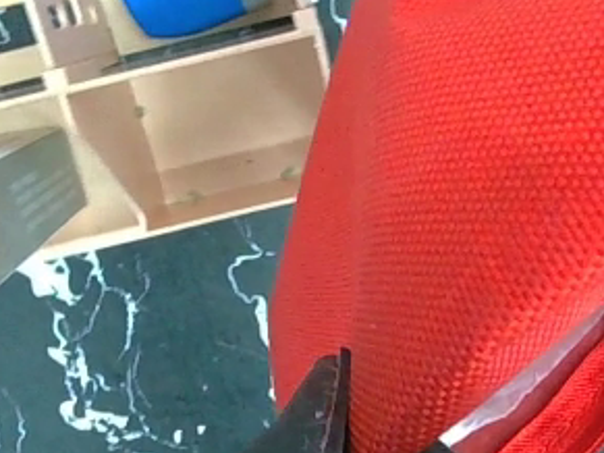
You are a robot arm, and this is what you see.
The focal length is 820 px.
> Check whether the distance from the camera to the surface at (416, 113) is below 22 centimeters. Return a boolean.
true
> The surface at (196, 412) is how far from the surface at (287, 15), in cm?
Estimated: 18.9 centimeters.
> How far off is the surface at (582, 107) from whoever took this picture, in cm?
It's roughly 8.6 centimeters from the lens.
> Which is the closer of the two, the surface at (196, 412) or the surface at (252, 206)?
The nearer one is the surface at (252, 206).
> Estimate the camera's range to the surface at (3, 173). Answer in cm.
I'd estimate 26.6 centimeters.
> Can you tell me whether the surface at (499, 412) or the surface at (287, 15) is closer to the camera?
The surface at (499, 412), I think.
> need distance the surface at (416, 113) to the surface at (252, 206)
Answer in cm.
Around 21.7 centimeters, point to point.
